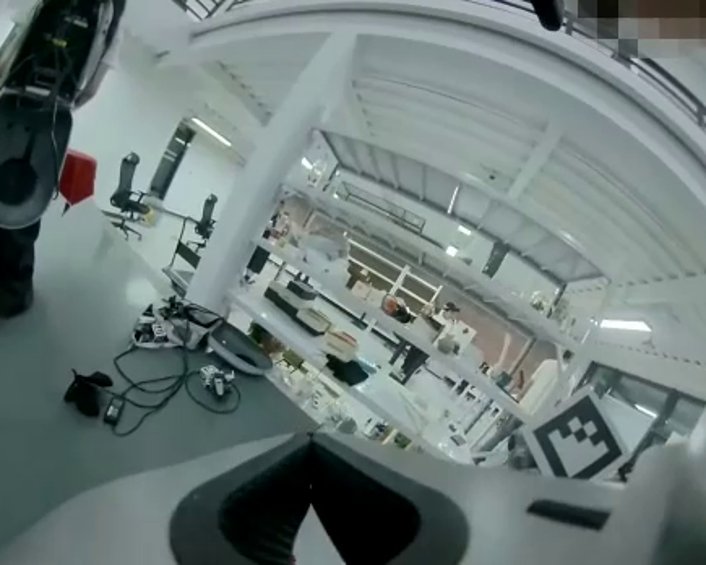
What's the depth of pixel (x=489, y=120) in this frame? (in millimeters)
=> 1922 mm.
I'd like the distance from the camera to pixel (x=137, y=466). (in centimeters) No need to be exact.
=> 45 cm.
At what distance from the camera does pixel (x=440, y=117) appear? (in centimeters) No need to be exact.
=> 224 cm.
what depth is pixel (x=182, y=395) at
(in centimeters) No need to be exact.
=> 85 cm.
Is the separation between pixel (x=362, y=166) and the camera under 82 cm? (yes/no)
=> No.
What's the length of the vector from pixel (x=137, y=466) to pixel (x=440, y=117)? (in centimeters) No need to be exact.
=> 324 cm.
